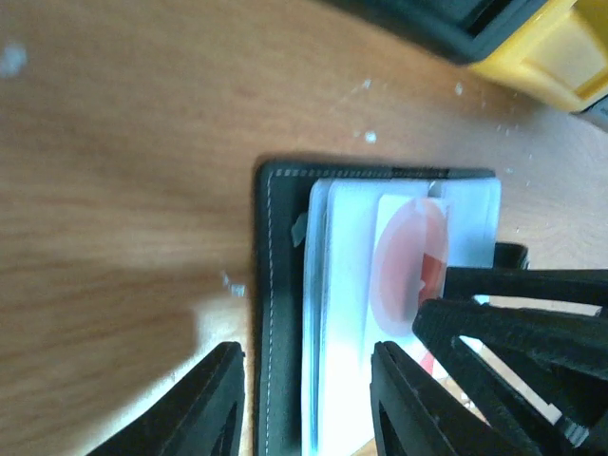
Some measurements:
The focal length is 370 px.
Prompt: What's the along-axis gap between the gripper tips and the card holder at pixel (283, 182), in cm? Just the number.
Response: 3.2

